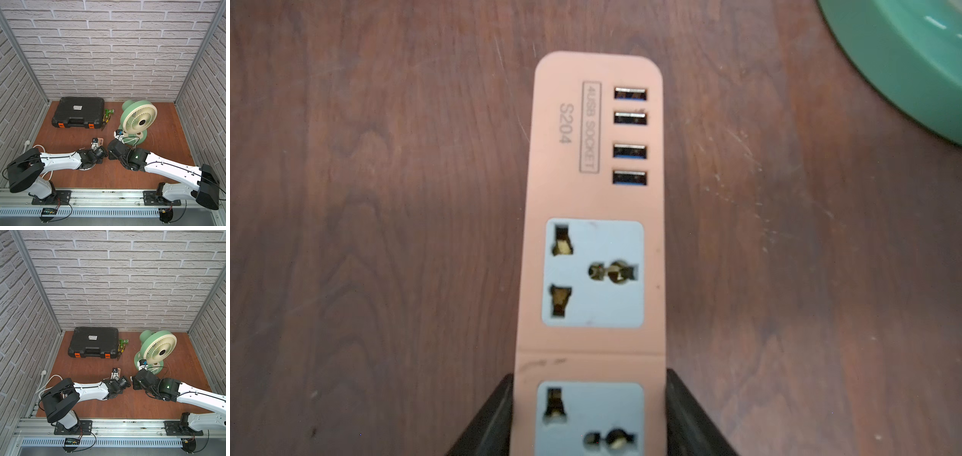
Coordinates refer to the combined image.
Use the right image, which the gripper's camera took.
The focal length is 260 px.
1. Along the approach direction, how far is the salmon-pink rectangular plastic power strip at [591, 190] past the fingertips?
0.014 m
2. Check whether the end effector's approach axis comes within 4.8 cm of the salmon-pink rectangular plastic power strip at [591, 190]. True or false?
false
